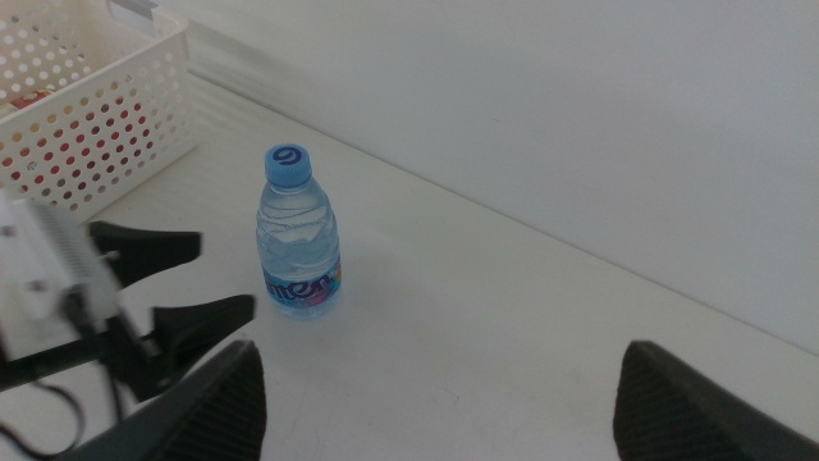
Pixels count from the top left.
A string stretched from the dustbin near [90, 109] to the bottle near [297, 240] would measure 9.5 inches.
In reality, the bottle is 2.4 inches wide.
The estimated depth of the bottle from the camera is 17.2 inches.
